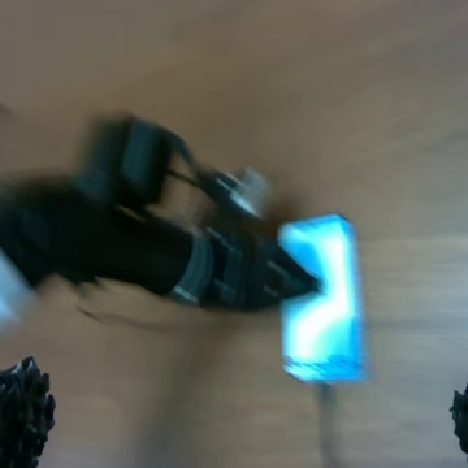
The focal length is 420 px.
### Compute the distance along the gripper's forward axis from the finger tips to the phone. Answer in inches.
10.6 inches

### The phone, left of the hand or right of it?
right

